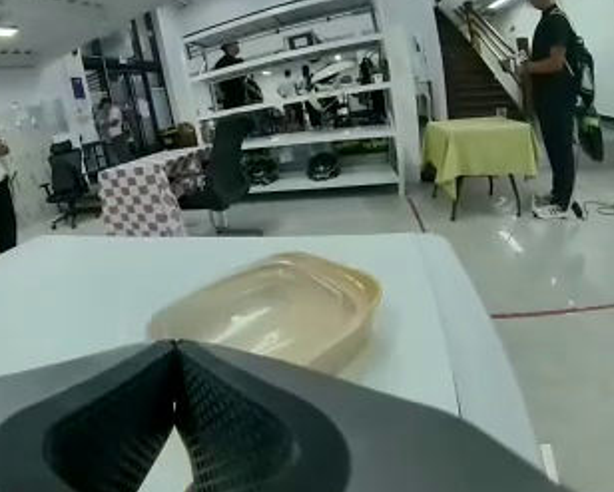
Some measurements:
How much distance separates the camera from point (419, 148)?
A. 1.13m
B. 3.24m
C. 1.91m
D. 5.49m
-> B
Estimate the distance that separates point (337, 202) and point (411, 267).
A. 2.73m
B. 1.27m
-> A
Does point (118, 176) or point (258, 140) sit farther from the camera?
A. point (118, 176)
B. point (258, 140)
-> B
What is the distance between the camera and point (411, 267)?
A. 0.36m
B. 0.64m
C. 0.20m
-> A
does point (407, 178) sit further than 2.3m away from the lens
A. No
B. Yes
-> B
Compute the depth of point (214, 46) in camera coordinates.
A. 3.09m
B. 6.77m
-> A
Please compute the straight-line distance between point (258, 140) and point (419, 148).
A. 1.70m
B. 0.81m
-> A
